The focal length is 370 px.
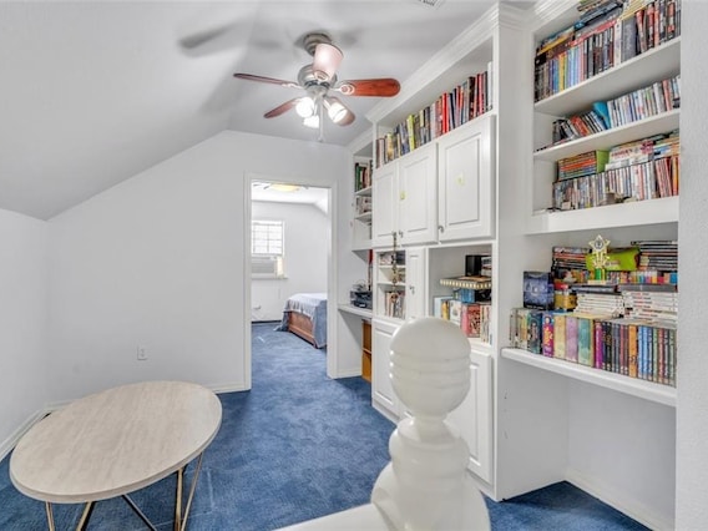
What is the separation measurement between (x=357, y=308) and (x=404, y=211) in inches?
46.4

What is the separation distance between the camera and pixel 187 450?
51.3 inches

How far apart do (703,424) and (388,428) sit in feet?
7.17

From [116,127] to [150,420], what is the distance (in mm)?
1581

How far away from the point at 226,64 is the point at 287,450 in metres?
2.32

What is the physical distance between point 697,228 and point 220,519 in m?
1.96

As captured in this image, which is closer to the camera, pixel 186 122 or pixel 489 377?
pixel 489 377

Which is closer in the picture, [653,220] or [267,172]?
[653,220]

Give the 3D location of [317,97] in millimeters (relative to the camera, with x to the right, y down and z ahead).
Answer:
(-207, -930, 2025)

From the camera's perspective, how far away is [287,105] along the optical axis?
2.13 meters

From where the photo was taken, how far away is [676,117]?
53.6 inches

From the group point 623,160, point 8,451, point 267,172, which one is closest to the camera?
point 623,160

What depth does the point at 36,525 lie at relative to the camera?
157cm

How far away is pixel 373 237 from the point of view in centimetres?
294

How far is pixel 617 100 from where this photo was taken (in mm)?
1625

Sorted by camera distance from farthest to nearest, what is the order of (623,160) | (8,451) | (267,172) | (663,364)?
(267,172) → (8,451) → (623,160) → (663,364)

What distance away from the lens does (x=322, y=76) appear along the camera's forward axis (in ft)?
6.25

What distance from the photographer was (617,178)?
1.60 m

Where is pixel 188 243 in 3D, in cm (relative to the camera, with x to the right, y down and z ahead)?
(-144, -19, 313)

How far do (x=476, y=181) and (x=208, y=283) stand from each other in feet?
7.80

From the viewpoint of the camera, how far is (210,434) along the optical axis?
1.43m

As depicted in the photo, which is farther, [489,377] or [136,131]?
[136,131]

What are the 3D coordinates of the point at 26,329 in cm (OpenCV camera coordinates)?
(-217, 42, 235)
